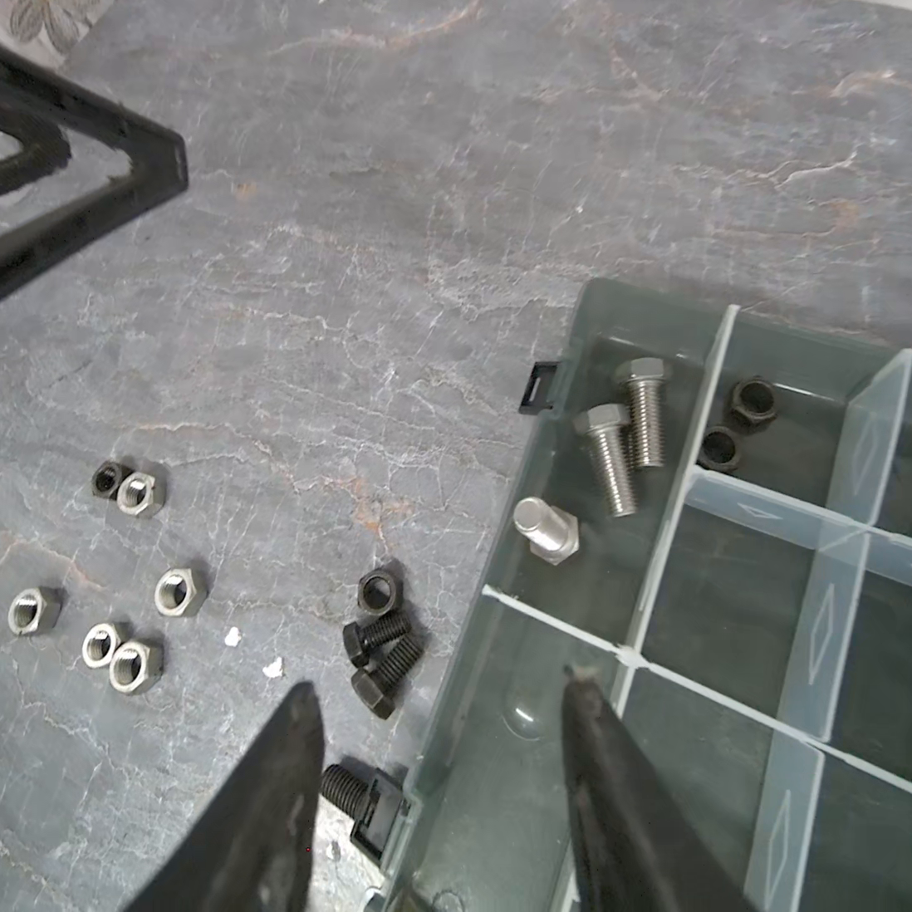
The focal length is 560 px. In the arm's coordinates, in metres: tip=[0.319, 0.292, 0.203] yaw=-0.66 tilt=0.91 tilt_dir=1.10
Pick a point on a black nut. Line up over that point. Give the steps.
Black nut: at (380, 587)
Going straight down, the gripper lands at: (530, 691)
Gap right in the image ≈ -0.075 m
Gap up in the image ≈ 0.044 m
Image right, in the arm's axes = (cos(yaw), sin(yaw)) = (cos(-0.66), sin(-0.66)) = (0.790, -0.613)
Image up, in the arm's axes = (-sin(yaw), cos(yaw)) = (0.613, 0.790)
Move = gap right × image right + gap up × image up = -0.075 × (0.790, -0.613) + 0.044 × (0.613, 0.790) = (-0.032, 0.081) m
Goal = tip + move = (0.319, 0.292) + (-0.032, 0.081) = (0.287, 0.373) m
Length of the move = √((-0.032)² + 0.081²) = 0.087 m
Already lined up (within 0.02 m)? 0.087 ≥ 0.02, so no
